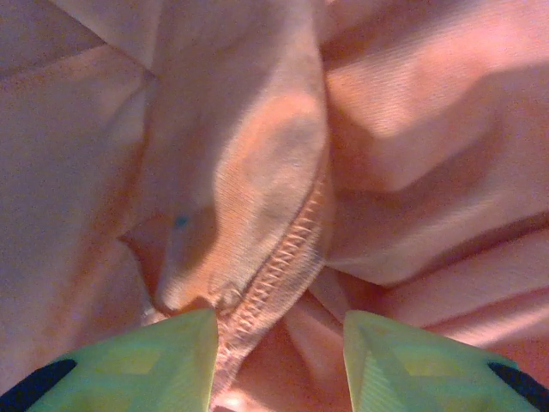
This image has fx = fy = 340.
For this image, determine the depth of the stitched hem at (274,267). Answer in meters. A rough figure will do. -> 0.10 meters.
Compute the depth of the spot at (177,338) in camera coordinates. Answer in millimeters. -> 72 millimeters.
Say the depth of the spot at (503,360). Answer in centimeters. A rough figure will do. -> 6 centimeters.
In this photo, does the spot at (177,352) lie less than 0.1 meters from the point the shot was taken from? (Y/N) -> Y.
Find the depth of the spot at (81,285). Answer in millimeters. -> 143 millimeters.
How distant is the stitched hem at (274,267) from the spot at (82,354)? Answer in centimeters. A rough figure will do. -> 5 centimeters.
